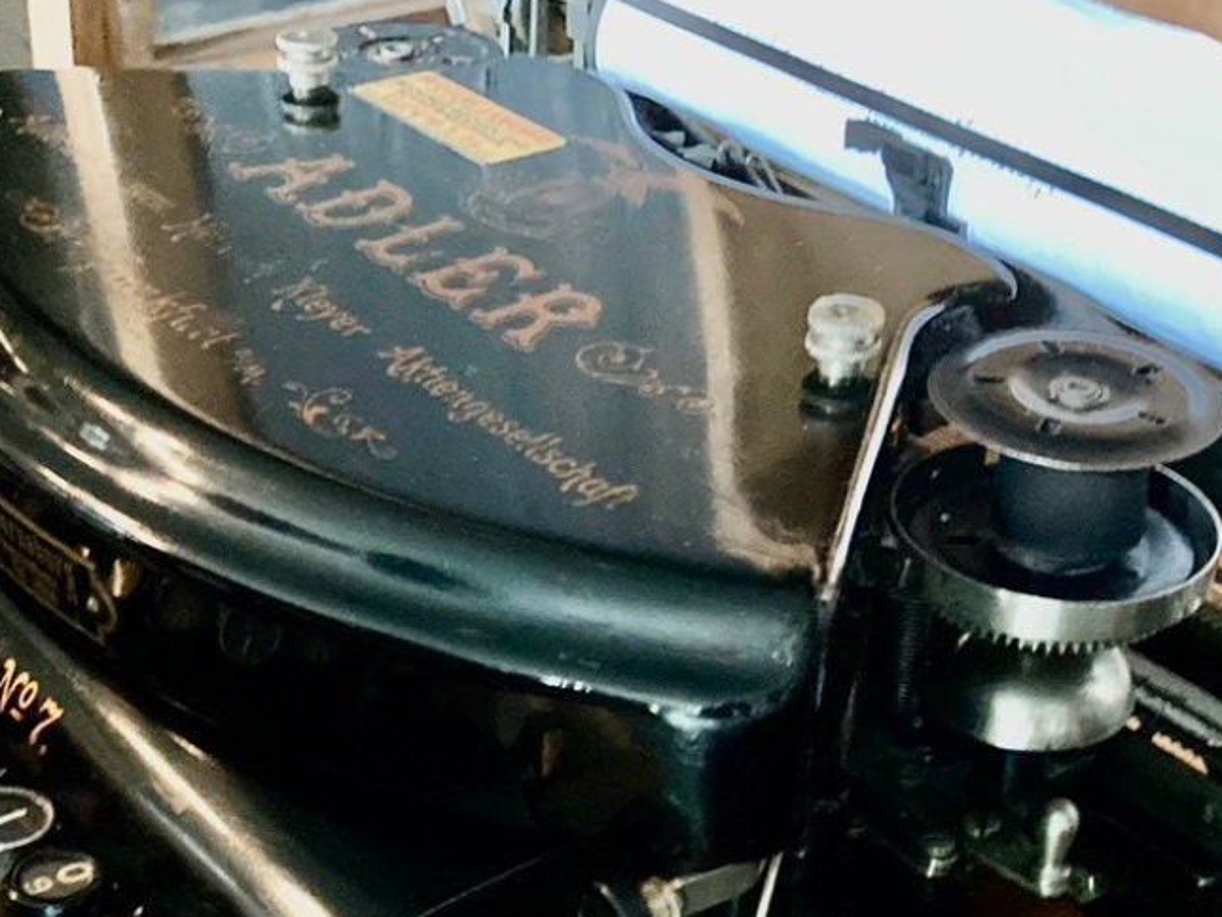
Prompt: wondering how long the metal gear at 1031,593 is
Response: 5 cm

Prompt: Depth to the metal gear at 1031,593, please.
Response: 53 cm

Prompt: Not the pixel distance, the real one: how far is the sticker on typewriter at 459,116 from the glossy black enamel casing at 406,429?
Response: 14 cm

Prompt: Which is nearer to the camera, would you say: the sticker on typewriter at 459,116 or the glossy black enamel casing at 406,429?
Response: the glossy black enamel casing

